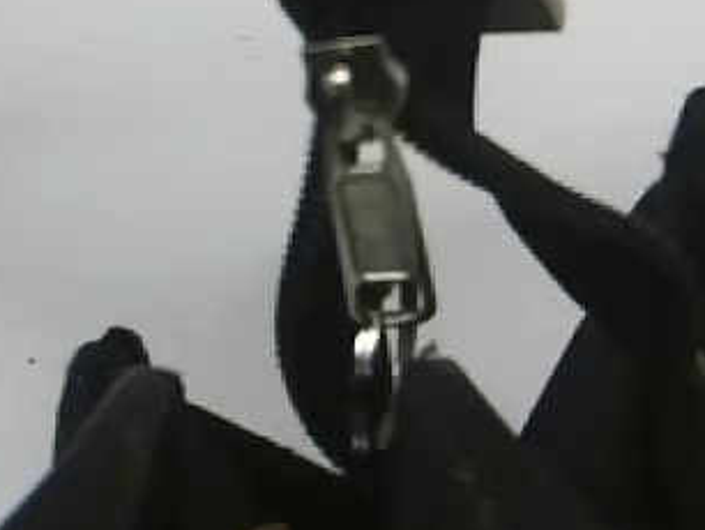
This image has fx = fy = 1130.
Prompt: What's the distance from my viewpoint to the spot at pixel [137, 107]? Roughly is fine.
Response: 42 centimeters

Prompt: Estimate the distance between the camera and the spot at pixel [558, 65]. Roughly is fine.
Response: 42 centimeters

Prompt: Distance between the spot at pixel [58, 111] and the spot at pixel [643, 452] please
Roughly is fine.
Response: 32 centimeters

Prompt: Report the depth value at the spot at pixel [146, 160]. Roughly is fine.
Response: 41 centimeters

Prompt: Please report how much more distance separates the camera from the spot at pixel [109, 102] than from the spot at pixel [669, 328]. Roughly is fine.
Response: 29 centimeters

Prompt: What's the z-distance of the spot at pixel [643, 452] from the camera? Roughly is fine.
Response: 15 centimeters

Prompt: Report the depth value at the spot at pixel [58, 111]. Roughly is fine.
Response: 42 centimeters

